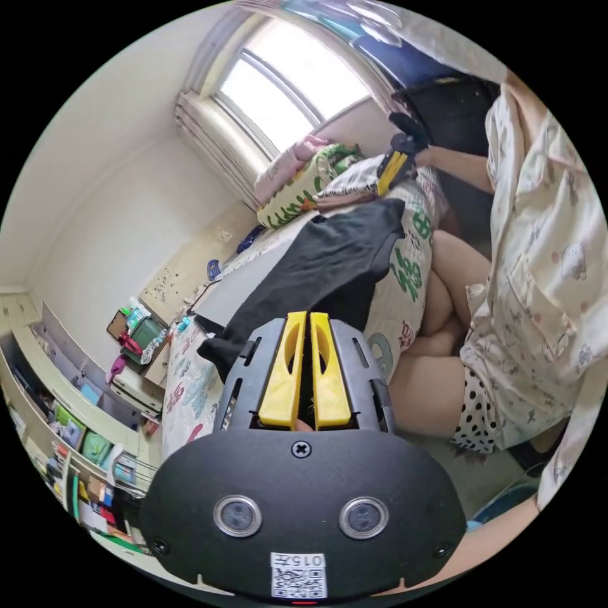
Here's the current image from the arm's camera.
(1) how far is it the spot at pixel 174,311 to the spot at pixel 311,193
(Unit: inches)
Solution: 145.3 inches
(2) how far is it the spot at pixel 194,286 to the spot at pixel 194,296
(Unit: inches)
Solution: 16.1 inches
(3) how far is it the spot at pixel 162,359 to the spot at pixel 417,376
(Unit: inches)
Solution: 146.2 inches
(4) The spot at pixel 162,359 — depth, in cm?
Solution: 254.3 centimeters
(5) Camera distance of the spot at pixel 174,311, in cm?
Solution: 336.4 centimeters
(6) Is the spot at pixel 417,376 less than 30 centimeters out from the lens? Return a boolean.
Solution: false
